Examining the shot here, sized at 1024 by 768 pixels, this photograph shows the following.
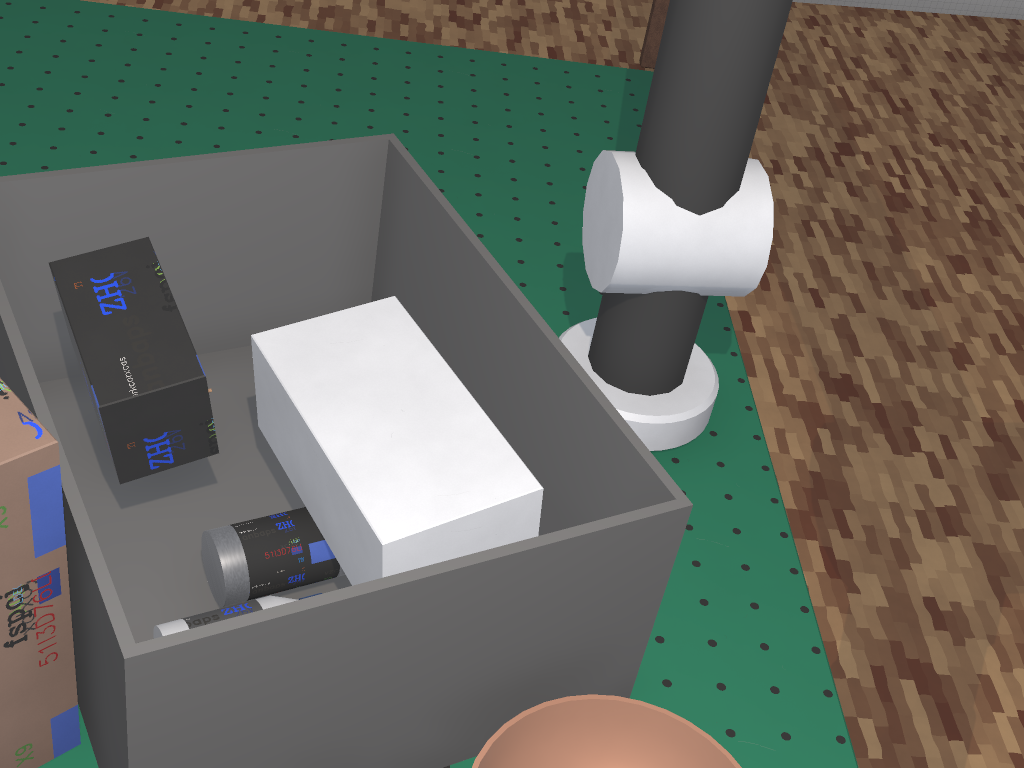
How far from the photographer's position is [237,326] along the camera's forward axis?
39.84 inches

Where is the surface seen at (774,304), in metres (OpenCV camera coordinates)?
(0.512, -0.155, 2.638)

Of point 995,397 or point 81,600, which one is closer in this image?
point 81,600

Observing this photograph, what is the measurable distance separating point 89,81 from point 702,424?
70.2cm

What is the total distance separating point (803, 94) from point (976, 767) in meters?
2.01

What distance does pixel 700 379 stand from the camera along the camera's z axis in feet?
3.38

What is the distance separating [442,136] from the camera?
1.33 metres

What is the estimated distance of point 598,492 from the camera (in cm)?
79.2

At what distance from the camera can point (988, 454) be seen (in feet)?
7.78

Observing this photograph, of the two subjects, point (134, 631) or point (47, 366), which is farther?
point (47, 366)

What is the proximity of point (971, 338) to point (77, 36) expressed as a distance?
1.87m

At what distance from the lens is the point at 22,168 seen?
1175 mm

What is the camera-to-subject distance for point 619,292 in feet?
3.10

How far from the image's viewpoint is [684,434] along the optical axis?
100.8 centimetres

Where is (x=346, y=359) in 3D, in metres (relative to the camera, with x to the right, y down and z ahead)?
(-0.101, -0.015, 0.829)

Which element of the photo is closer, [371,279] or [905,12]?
[371,279]

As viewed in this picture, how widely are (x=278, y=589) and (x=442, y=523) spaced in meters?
0.15
